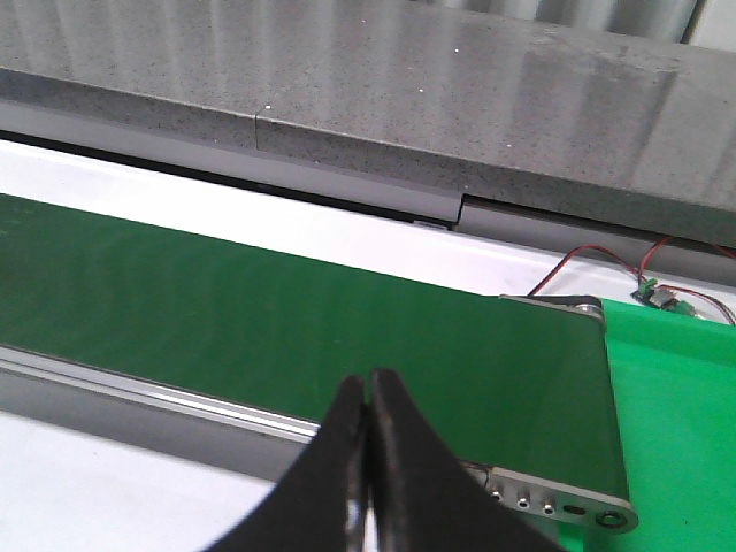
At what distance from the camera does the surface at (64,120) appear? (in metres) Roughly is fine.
0.65 metres
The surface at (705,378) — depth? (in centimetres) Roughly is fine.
48 centimetres
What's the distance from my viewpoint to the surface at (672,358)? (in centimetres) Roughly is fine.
49 centimetres
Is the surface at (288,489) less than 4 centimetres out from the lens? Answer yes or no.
No
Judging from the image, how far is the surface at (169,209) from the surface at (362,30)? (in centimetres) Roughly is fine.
46 centimetres
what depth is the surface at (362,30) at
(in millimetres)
882 millimetres
